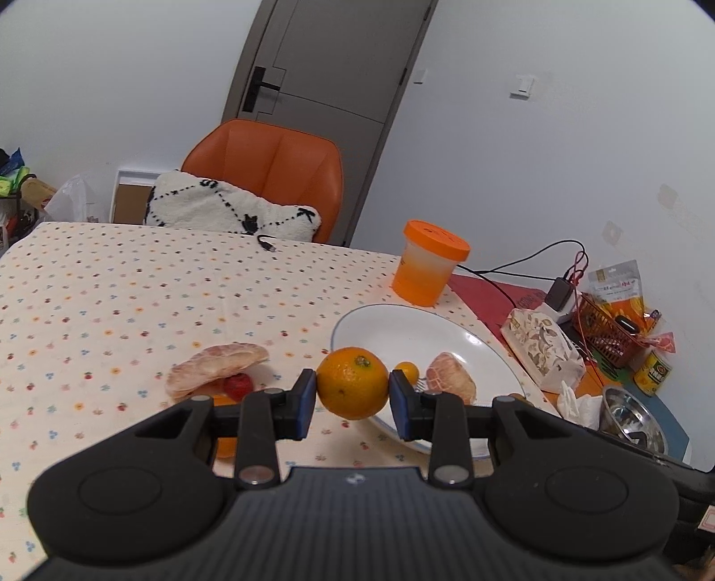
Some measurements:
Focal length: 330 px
What distance is the surface at x=178, y=123 from the camera at? Answer: around 49.0 inches
Find the depth of the surface at x=527, y=250. Answer: around 37.1 inches
Give me the depth of the surface at x=501, y=307. Answer: around 23.4 inches
how far the surface at x=527, y=250 from the surface at x=587, y=150 Answer: around 15.0 inches
